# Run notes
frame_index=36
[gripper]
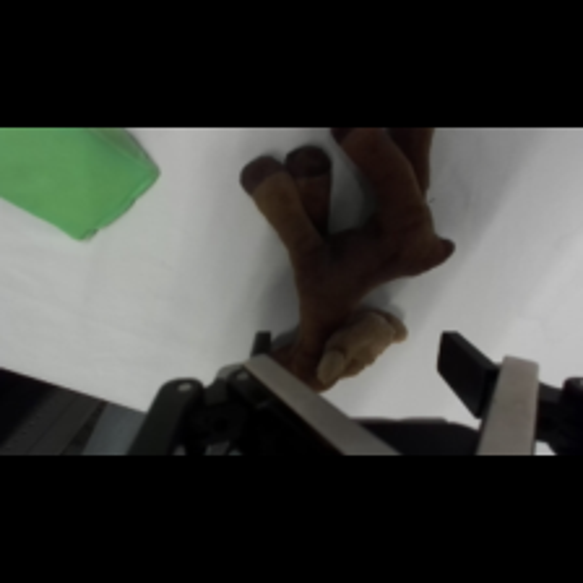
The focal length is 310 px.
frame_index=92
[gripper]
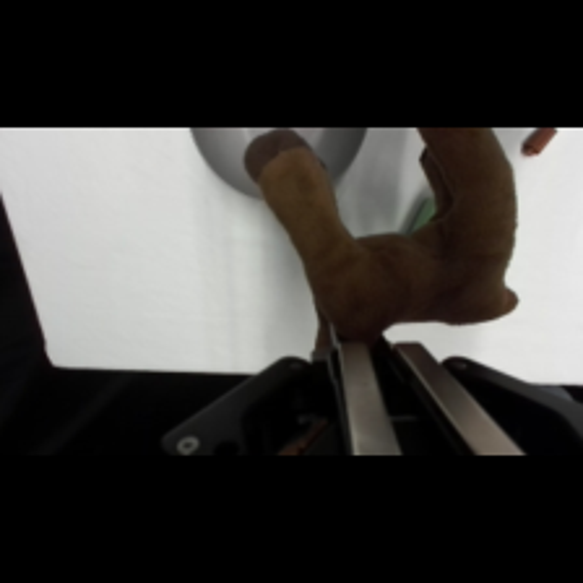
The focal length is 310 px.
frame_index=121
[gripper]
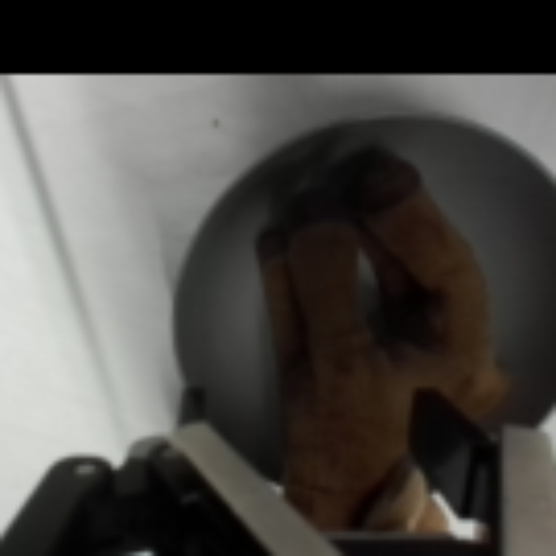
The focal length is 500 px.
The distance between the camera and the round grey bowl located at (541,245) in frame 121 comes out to 249 mm.
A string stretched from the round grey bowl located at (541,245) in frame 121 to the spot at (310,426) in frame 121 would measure 138 mm.
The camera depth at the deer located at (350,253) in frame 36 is 207 mm.
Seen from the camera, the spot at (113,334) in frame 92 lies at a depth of 465 mm.
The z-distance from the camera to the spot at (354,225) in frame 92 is 380 mm.
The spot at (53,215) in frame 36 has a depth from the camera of 209 mm.
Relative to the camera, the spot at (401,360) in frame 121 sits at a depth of 209 mm.
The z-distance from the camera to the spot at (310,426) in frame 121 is 199 mm.
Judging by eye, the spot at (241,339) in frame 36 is 273 mm from the camera.
